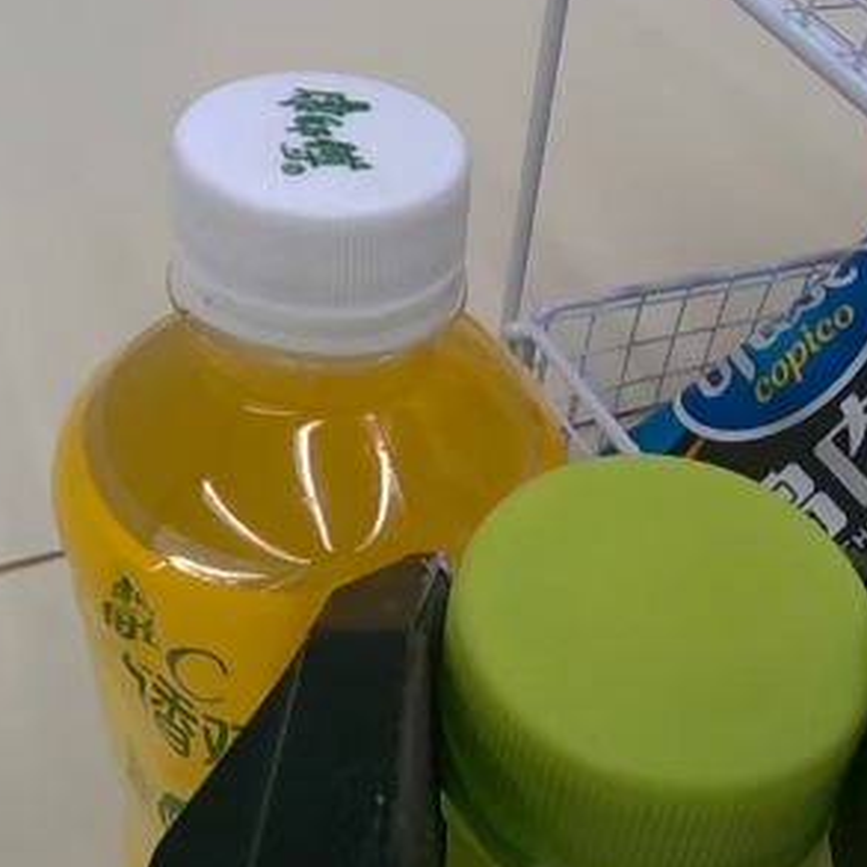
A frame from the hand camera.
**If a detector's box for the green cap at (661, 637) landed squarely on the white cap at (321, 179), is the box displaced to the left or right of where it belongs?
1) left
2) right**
1

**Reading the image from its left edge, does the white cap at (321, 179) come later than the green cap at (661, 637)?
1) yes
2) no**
2

